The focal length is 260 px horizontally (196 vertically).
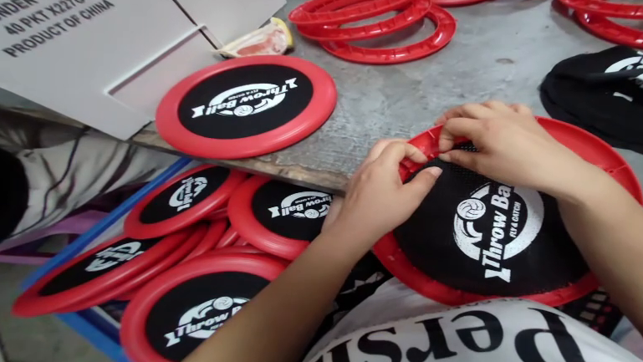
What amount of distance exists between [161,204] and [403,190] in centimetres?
70.9

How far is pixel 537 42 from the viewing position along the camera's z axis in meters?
0.393

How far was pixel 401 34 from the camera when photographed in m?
0.500

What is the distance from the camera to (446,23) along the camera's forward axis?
1.502 ft

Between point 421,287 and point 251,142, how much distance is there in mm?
361

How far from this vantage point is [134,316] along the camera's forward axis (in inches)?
24.01

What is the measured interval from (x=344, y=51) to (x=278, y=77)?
0.146 meters

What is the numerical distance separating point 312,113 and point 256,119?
9.0 centimetres

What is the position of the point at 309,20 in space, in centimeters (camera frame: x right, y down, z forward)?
(-2.5, -42.5, 51.0)

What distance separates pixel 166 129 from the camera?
50.4cm

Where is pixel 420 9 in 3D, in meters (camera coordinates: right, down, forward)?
(0.189, -0.454, 0.449)

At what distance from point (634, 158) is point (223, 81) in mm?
686

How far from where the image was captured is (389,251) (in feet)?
1.027

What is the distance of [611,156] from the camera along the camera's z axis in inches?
7.86

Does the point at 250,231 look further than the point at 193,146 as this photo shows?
Yes

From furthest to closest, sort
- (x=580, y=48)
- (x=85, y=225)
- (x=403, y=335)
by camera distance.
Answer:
(x=85, y=225), (x=580, y=48), (x=403, y=335)

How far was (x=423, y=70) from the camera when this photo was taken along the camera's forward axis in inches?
17.28

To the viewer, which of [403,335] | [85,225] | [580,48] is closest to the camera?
[403,335]

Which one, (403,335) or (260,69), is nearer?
(403,335)

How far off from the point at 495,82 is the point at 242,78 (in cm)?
46.1

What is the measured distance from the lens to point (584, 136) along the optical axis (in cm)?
20.2

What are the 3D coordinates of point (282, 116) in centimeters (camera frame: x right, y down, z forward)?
(-5.9, -13.9, 44.6)
